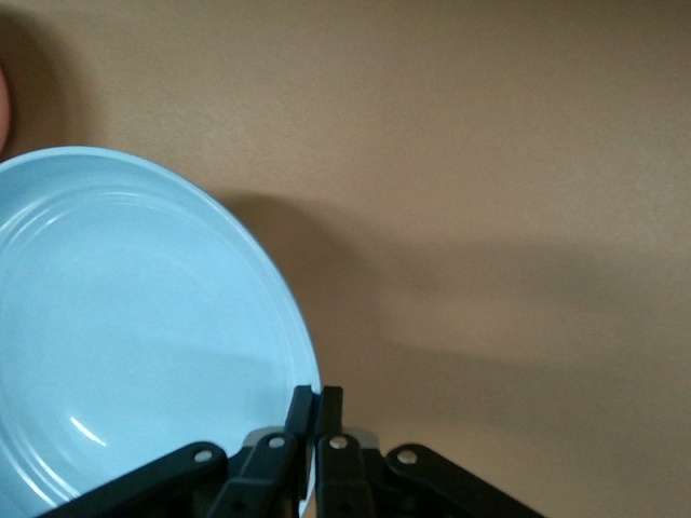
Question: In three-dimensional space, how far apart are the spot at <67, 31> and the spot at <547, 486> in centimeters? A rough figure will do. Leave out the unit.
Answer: 40

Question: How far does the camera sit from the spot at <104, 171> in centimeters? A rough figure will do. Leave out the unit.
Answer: 16

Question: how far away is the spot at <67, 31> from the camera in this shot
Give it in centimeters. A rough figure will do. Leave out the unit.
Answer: 25

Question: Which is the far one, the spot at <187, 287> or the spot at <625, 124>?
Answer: spot at <625, 124>

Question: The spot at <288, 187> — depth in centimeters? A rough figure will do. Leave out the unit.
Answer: 25

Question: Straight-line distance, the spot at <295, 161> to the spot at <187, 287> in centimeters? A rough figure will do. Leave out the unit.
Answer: 11

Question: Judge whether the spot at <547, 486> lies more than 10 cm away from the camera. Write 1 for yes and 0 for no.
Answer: 1

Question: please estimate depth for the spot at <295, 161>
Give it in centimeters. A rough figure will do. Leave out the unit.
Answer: 25

